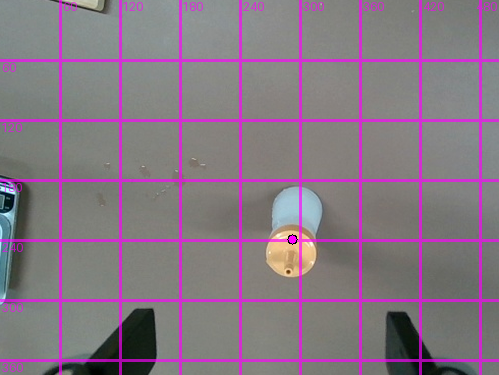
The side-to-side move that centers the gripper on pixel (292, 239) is 6 mm to the right.
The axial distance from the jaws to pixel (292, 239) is 243 mm.
